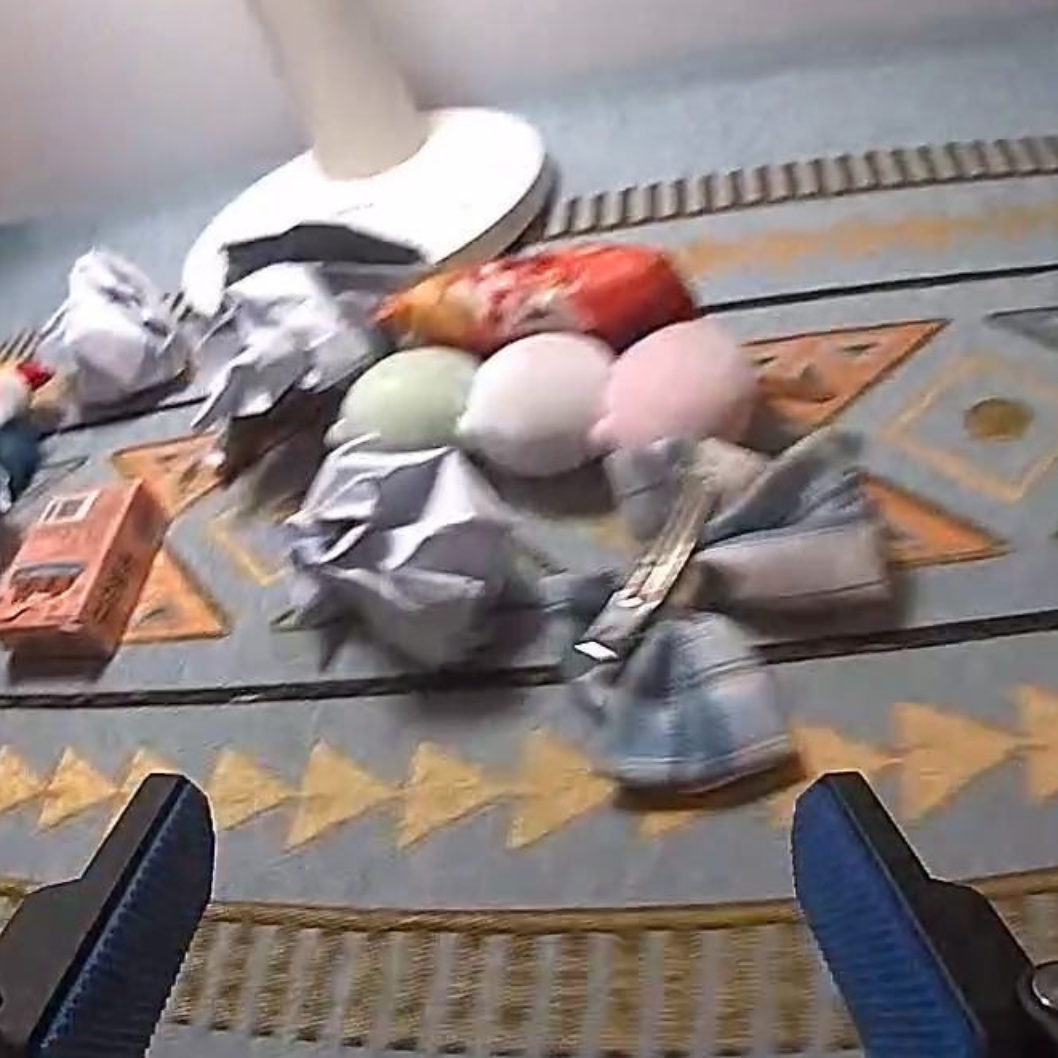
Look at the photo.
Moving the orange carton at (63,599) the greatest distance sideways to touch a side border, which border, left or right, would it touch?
Right.
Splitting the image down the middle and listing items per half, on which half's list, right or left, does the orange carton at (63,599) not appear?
Right.
